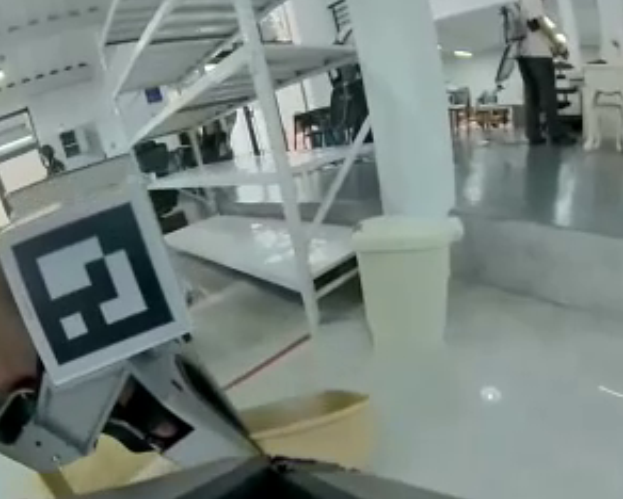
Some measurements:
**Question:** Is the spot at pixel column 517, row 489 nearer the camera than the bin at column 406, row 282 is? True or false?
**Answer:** true

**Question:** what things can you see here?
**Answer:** there's a black and white square marker, metal shelves, a pillar, some tubs, a person standing and some furniture in the back.

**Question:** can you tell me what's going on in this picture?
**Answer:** it's a tilted view of a big indoor room, with a gripper and a printed marker up close and someone standing in the background.

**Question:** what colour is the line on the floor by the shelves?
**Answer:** red

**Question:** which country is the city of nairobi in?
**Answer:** kenya

